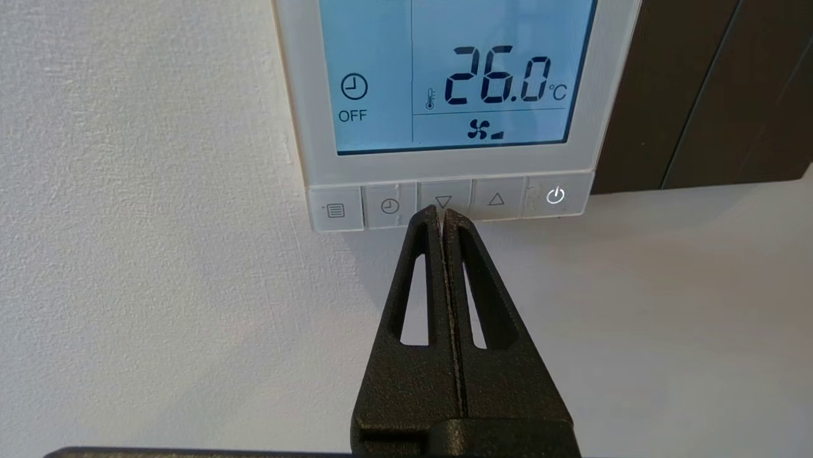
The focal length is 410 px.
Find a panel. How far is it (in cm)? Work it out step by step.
Location: (299, 95)
Edges: (293, 115), (610, 115)
Size in pixels = 610 − 293 = 317 px
Real size ≈ 8.2 cm
Distance from the camera = focal length × real size / size in pixels = 410 × 8.2 / 317 = 10.6 cm
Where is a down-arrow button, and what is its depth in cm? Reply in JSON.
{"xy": [444, 198], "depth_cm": 12.0}
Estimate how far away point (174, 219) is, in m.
0.132
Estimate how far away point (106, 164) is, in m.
0.120
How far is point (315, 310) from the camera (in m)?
0.161
